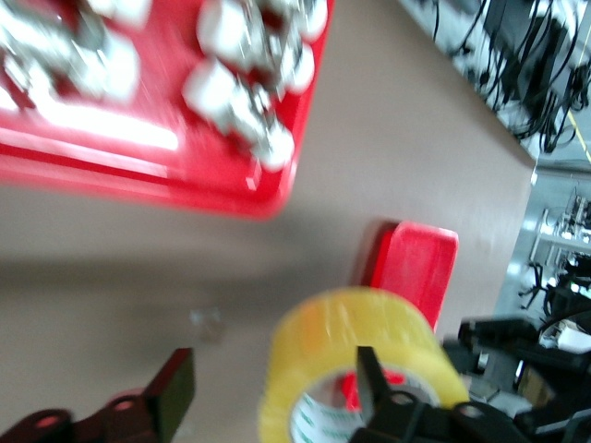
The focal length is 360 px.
To center the gripper on the tape, go left or right?
Right.

How far away along the pointing direction is the tape from the gripper fingertips?
4.4 centimetres.

